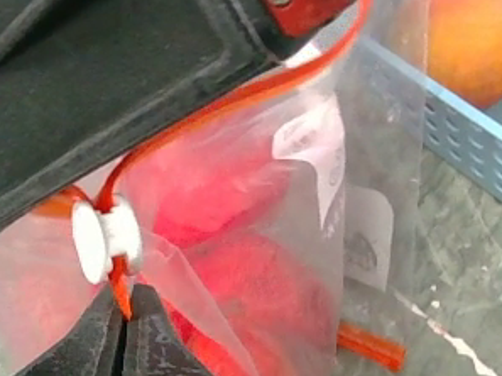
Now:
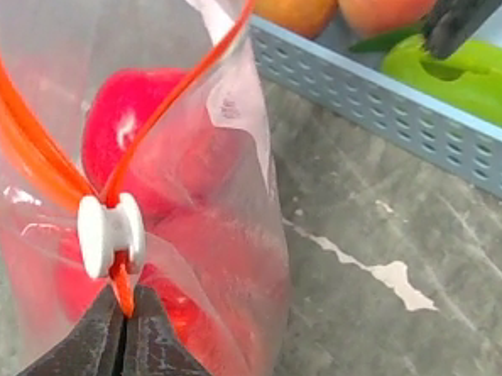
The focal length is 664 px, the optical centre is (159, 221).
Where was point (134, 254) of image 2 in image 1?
moved
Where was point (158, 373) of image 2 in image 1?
on the gripper
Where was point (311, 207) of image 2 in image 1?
[451, 301]
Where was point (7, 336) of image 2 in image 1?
hidden
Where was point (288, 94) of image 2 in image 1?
[443, 166]
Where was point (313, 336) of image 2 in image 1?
out of view
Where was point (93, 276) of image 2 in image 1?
moved
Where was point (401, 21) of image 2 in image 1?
out of view
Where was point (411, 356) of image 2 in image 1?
out of view
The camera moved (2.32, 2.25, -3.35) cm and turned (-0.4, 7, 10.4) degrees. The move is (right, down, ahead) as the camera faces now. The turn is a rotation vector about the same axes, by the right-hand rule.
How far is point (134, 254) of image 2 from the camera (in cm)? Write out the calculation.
Same point in image 1: it moved, so can't triangulate
Estimated depth ≈ 12.9 cm
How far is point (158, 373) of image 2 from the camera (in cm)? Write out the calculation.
Same point in image 1: it moves with the camera, so can't triangulate
Estimated depth ≈ 9.4 cm
